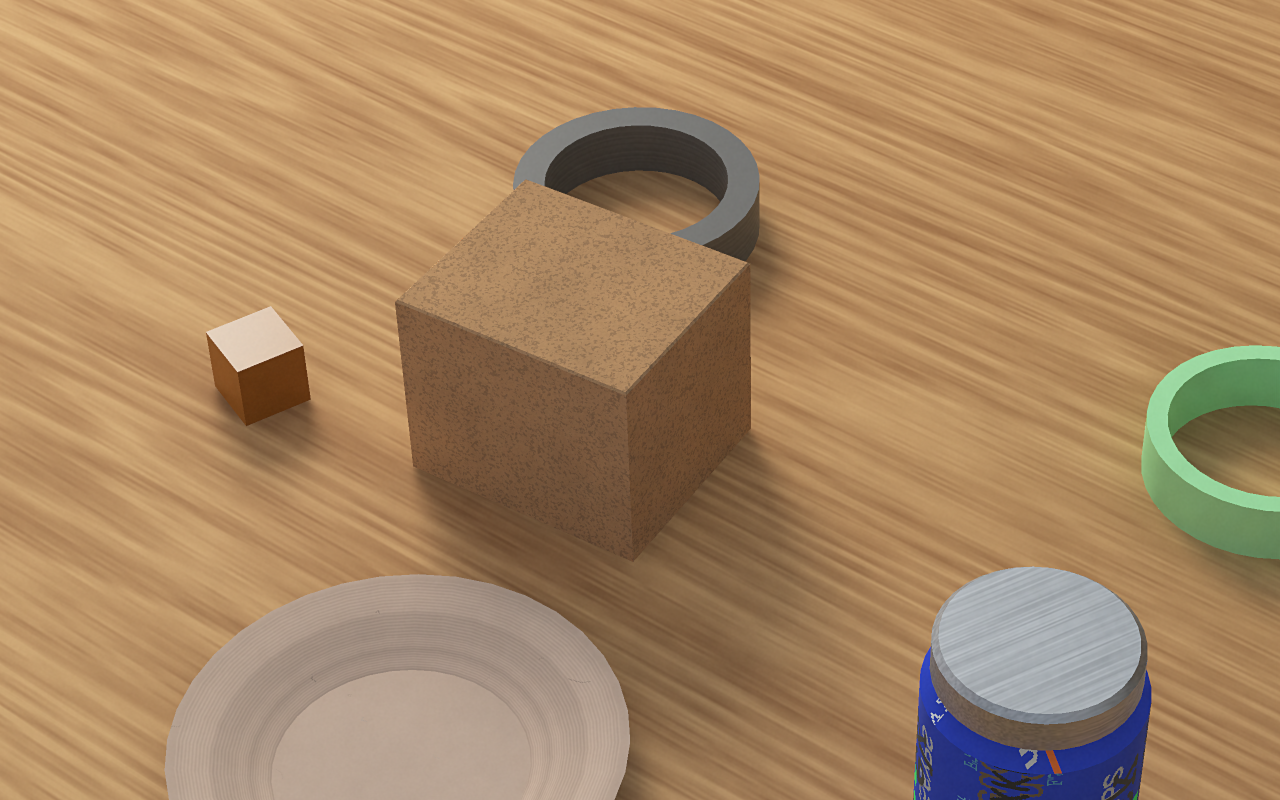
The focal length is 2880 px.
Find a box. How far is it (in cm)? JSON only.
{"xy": [577, 366], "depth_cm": 101.4}
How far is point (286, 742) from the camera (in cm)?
99.3
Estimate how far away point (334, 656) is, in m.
1.016
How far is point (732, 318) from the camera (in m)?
1.059
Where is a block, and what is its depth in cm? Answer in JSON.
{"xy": [258, 365], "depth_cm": 110.6}
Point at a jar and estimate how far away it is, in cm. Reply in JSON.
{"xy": [1033, 692], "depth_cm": 80.4}
